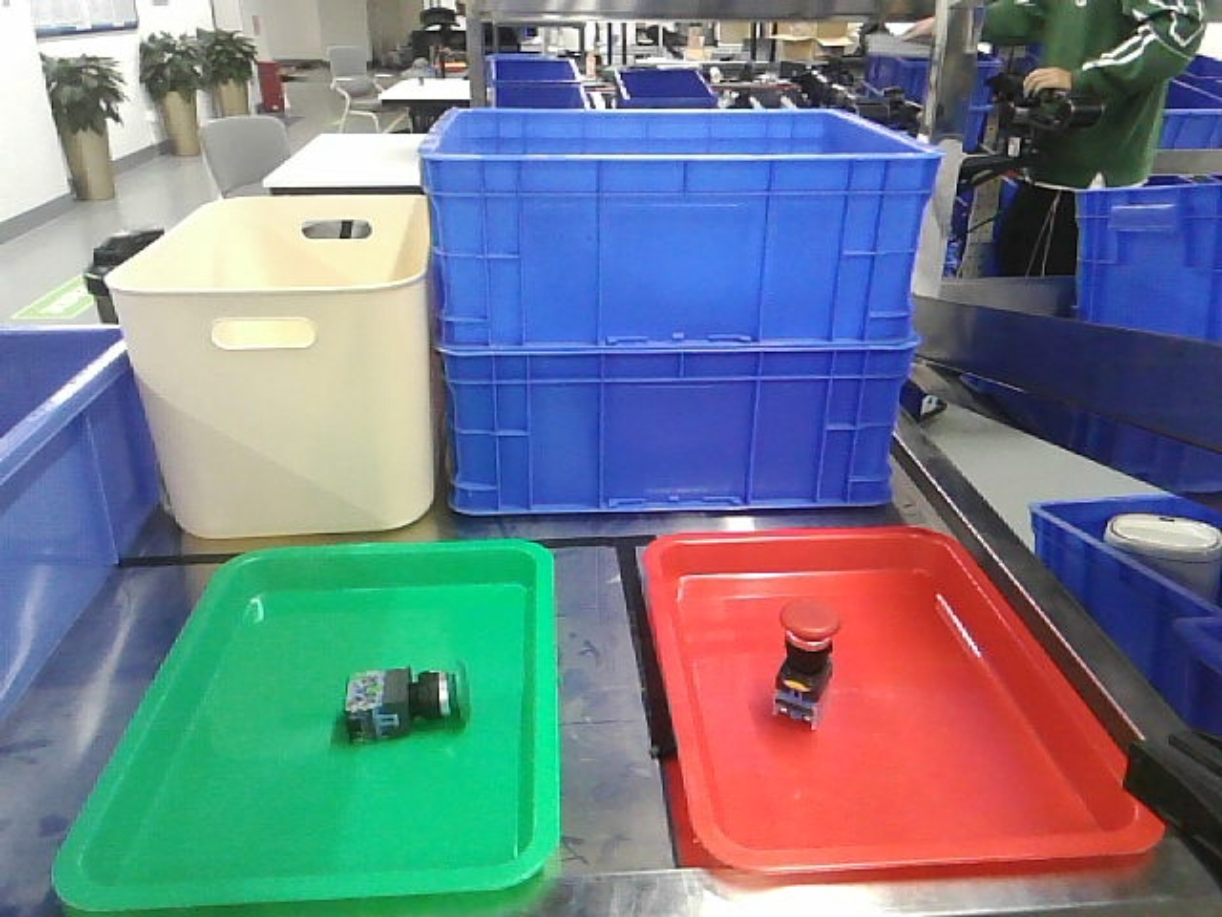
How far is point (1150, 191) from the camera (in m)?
0.94
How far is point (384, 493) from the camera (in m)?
0.82
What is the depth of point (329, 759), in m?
0.60
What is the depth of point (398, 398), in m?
0.78
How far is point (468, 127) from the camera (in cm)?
101.1
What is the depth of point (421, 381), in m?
0.79
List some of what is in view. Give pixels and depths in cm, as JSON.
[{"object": "red mushroom push button", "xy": [808, 625], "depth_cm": 59.7}, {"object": "green mushroom push button", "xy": [377, 702], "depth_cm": 60.7}, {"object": "blue crate right shelf", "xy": [1148, 258], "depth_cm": 96.1}, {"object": "cream plastic storage basket", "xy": [281, 358], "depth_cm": 75.0}, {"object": "red plastic tray", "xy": [940, 734], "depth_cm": 61.7}, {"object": "blue bin at left edge", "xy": [83, 491], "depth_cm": 72.0}]
